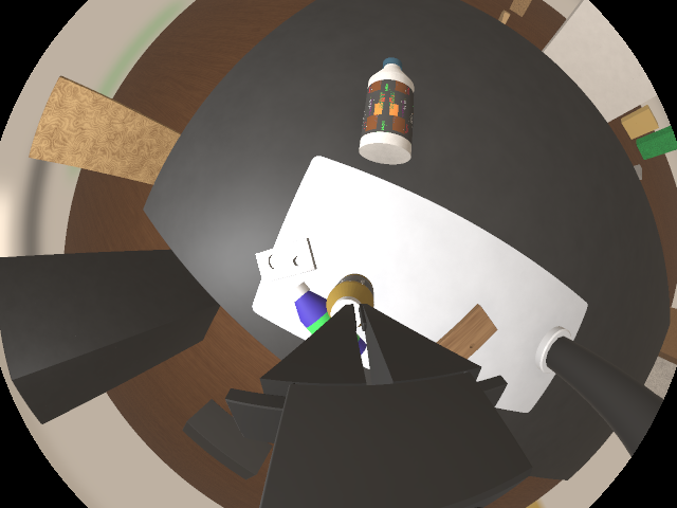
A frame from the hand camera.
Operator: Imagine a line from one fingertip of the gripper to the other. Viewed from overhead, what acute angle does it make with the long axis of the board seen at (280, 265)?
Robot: About 16 deg
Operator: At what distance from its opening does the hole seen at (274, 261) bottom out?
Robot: About 0.3 inches
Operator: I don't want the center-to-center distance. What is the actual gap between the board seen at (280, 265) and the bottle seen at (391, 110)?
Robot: About 5.2 inches
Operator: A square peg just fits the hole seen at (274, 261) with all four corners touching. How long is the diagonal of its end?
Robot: About 0.9 inches
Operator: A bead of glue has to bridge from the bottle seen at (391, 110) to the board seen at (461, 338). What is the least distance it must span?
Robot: About 8.8 inches
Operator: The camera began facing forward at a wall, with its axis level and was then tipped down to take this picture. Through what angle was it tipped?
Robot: About 81 deg
